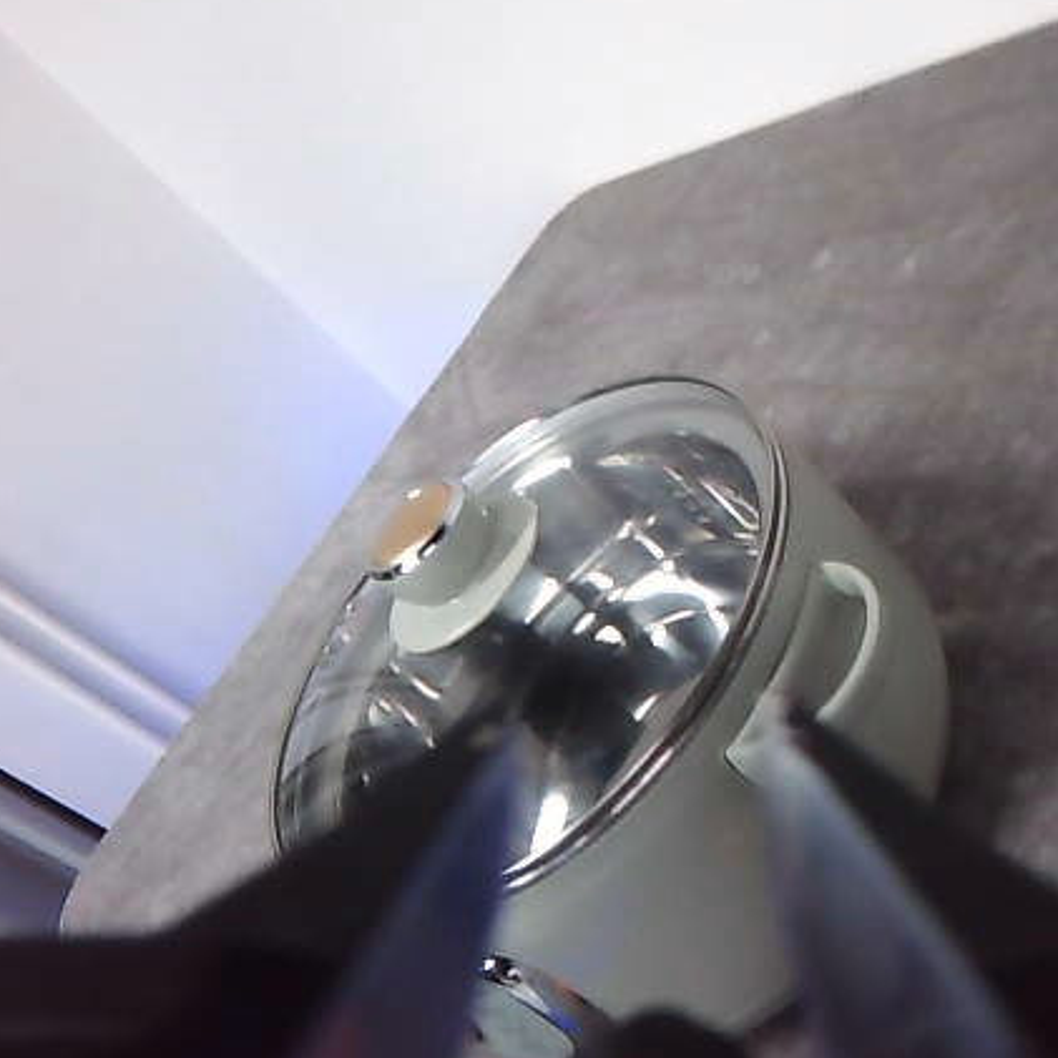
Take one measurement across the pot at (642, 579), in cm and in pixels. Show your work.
Physical span ≈ 17.5 cm
Opposite edges: (396, 514), (763, 860)
Span in pixels = √((763 - 396)² + (860 - 514)²) = 504 px
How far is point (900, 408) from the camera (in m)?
0.586
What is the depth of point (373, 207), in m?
1.327
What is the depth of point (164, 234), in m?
1.471
